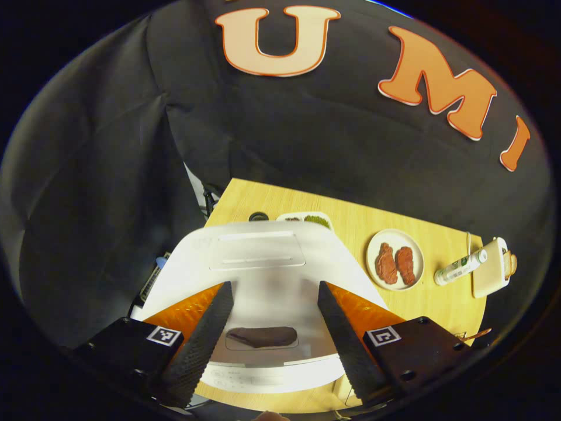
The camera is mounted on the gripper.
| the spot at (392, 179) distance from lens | 21 in |
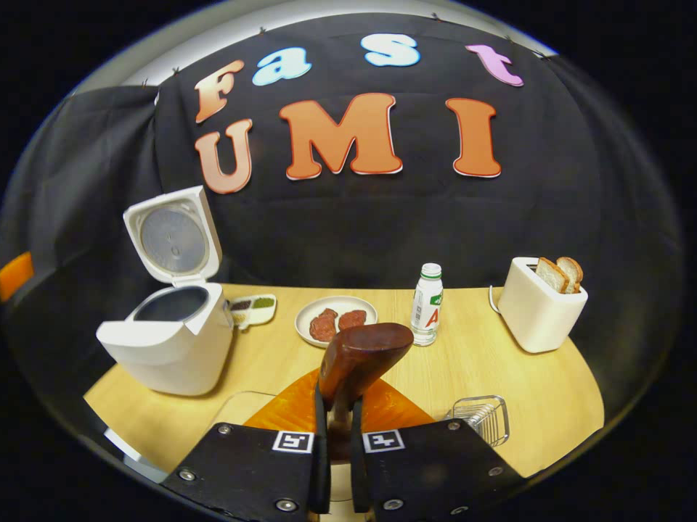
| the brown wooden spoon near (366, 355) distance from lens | 3 in |
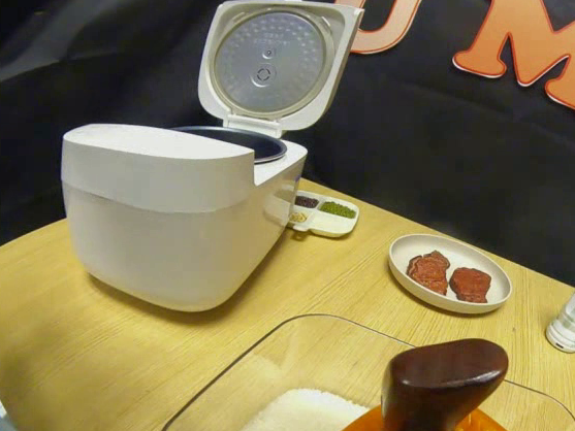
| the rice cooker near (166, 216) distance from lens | 10 in |
